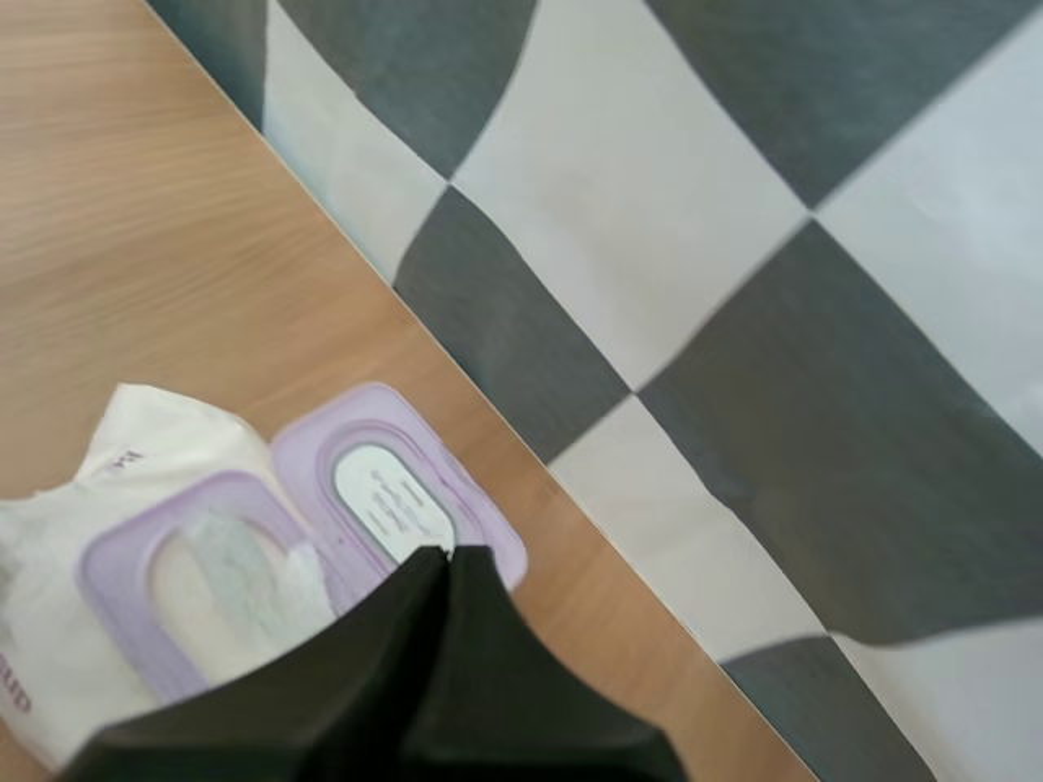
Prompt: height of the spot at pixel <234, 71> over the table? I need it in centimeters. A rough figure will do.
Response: 0 centimeters

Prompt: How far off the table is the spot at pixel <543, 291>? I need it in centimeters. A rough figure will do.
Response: 8 centimeters

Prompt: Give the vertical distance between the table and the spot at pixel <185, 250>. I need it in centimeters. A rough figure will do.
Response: 0 centimeters

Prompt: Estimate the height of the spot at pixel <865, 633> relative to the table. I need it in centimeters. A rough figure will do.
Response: 11 centimeters

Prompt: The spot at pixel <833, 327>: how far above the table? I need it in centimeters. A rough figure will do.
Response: 20 centimeters

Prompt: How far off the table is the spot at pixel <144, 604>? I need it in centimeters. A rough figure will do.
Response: 8 centimeters

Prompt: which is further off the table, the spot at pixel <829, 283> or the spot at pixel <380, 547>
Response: the spot at pixel <829, 283>

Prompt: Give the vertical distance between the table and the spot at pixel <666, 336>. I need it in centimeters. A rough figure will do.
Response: 12 centimeters

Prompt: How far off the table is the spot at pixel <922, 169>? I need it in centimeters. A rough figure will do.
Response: 25 centimeters

